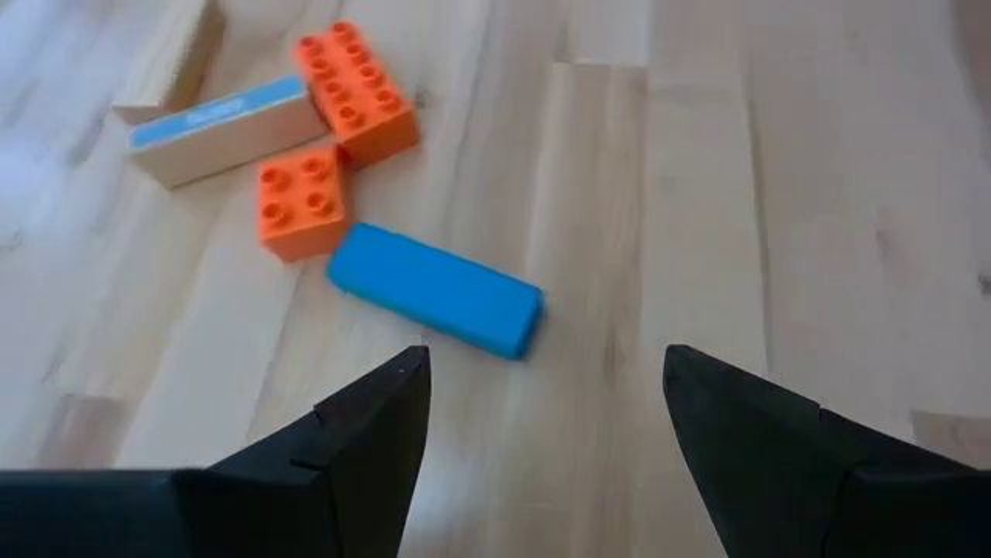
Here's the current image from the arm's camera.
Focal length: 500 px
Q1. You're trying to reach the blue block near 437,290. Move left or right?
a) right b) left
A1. b

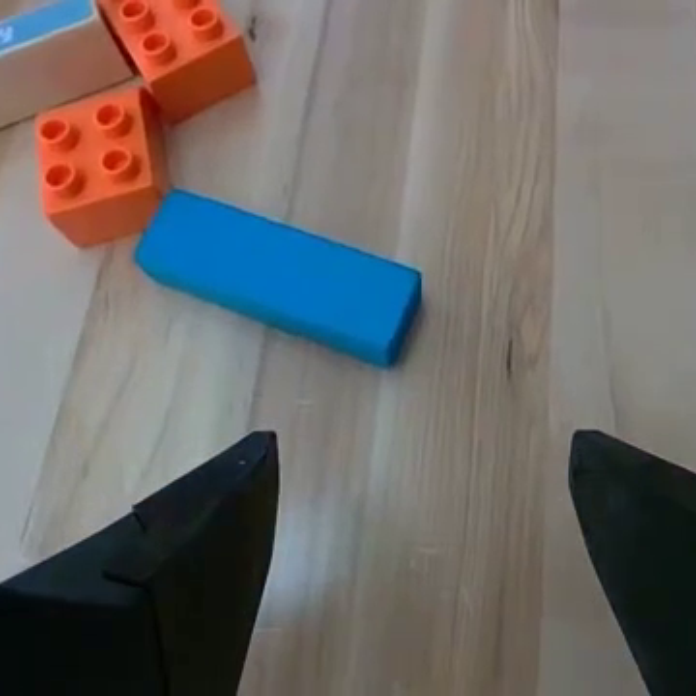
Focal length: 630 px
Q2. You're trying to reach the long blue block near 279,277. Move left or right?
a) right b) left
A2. b

